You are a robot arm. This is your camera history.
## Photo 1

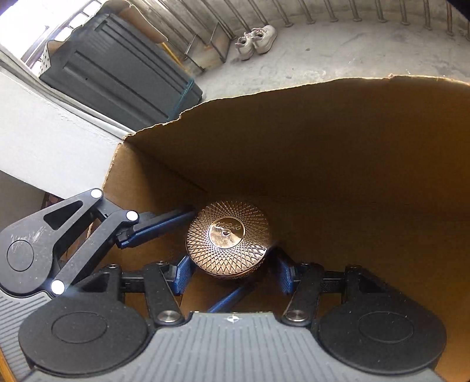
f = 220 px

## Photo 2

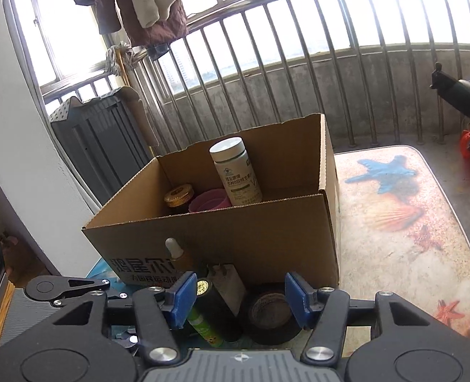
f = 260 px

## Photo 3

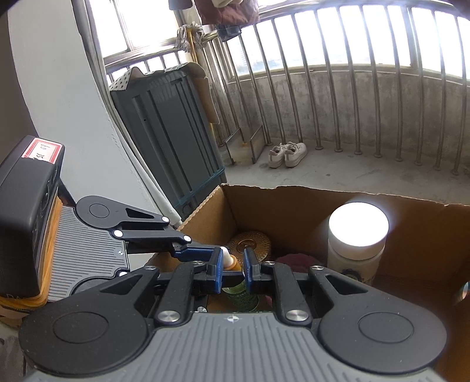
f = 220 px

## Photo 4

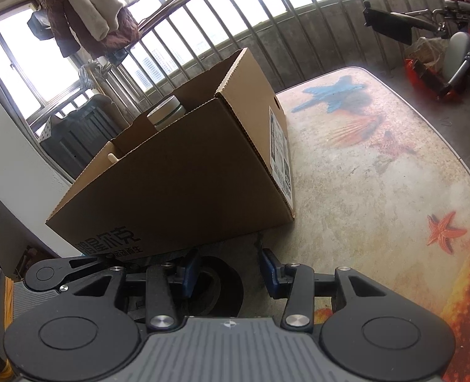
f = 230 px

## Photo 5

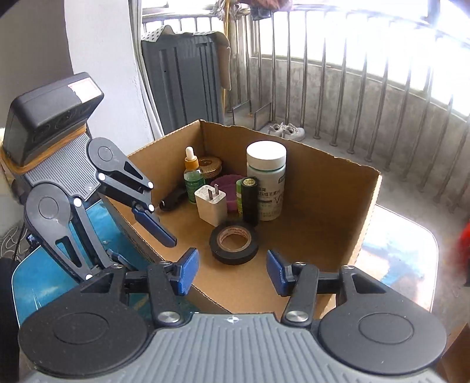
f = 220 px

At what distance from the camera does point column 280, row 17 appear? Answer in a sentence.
The estimated depth of point column 280, row 17 from the camera is 121.6 cm.
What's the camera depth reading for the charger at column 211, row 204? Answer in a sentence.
The picture puts the charger at column 211, row 204 at a depth of 33.0 cm.
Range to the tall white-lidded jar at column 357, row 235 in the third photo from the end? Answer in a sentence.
The distance between the lens and the tall white-lidded jar at column 357, row 235 in the third photo from the end is 14.4 cm.
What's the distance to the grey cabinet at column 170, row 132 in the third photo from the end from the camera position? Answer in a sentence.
The range from the camera to the grey cabinet at column 170, row 132 in the third photo from the end is 99.3 cm.
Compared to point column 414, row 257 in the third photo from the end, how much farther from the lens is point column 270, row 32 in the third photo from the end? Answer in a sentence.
Along the optical axis, point column 270, row 32 in the third photo from the end is offset behind point column 414, row 257 in the third photo from the end by 102.5 cm.
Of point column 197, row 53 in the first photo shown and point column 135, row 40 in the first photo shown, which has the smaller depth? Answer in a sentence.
Of the two, point column 197, row 53 in the first photo shown and point column 135, row 40 in the first photo shown, the one nearest the camera is point column 135, row 40 in the first photo shown.
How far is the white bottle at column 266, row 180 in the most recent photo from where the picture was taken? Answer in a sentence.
From where the picture was taken, the white bottle at column 266, row 180 in the most recent photo is about 30.7 cm away.
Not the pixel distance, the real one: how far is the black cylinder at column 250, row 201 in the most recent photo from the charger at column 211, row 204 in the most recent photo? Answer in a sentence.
The distance separating the black cylinder at column 250, row 201 in the most recent photo and the charger at column 211, row 204 in the most recent photo is roughly 6.0 cm.
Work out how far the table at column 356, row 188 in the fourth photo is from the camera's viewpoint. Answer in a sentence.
Judging by eye, the table at column 356, row 188 in the fourth photo is 16.3 cm from the camera.
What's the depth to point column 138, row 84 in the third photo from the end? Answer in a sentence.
Relative to the camera, point column 138, row 84 in the third photo from the end sits at a depth of 79.0 cm.
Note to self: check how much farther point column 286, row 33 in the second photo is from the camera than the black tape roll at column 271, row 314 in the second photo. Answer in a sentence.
The depth gap between the black tape roll at column 271, row 314 in the second photo and the farther point column 286, row 33 in the second photo is 113.5 cm.
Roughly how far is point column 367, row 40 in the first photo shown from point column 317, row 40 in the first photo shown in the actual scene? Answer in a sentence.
Measured point to point, point column 367, row 40 in the first photo shown and point column 317, row 40 in the first photo shown are 26.1 cm apart.
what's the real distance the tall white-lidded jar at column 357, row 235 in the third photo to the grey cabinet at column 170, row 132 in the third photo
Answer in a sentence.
The grey cabinet at column 170, row 132 in the third photo lies at a distance from the tall white-lidded jar at column 357, row 235 in the third photo of about 99.8 cm.
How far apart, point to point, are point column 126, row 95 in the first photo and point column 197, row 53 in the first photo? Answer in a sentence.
Measured point to point, point column 126, row 95 in the first photo and point column 197, row 53 in the first photo are 74.4 cm apart.
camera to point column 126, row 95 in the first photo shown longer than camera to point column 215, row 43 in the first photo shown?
no
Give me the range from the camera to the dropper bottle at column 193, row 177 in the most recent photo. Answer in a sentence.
The camera sees the dropper bottle at column 193, row 177 in the most recent photo at a depth of 37.3 cm.
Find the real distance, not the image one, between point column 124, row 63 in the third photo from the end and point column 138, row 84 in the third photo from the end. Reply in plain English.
Straight-line distance, point column 124, row 63 in the third photo from the end to point column 138, row 84 in the third photo from the end: 65.6 cm.
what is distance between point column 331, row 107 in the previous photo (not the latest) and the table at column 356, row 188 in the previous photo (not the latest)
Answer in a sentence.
The actual distance between point column 331, row 107 in the previous photo (not the latest) and the table at column 356, row 188 in the previous photo (not the latest) is close to 15.1 cm.
